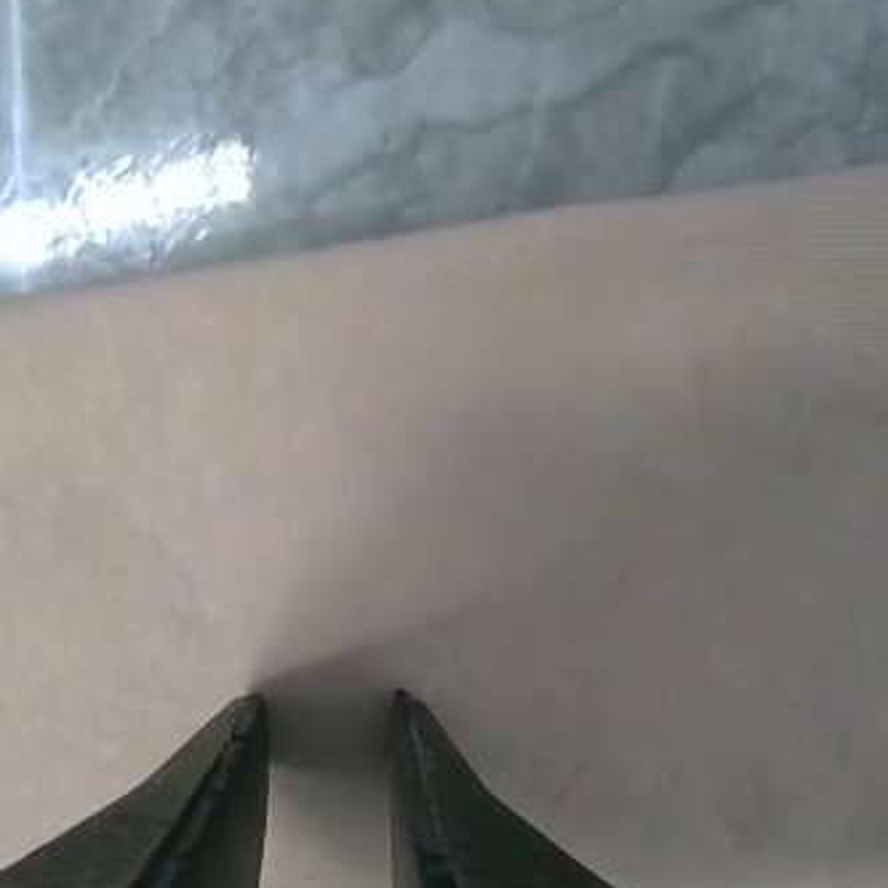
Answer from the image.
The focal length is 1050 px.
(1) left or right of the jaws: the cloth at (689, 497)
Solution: right
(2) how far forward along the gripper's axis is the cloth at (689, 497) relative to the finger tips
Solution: 0.016 metres
